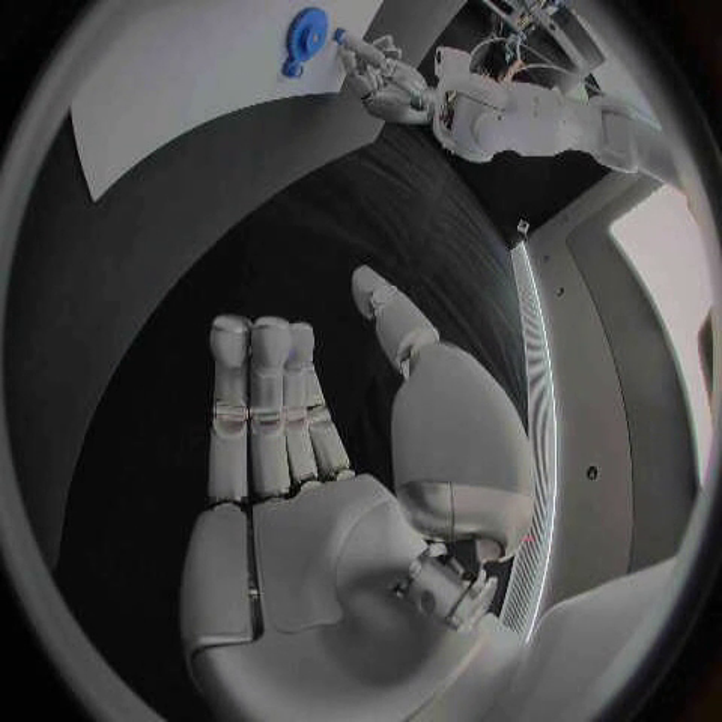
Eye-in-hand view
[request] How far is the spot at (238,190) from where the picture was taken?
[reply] The spot at (238,190) lies at roughly 23.5 cm from the camera.
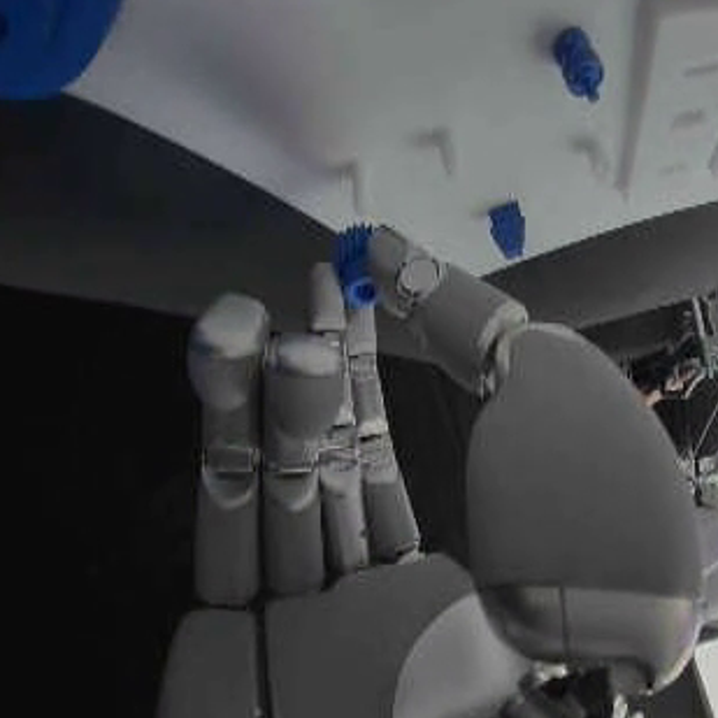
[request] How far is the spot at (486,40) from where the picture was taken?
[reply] The spot at (486,40) lies at roughly 7.6 cm from the camera.
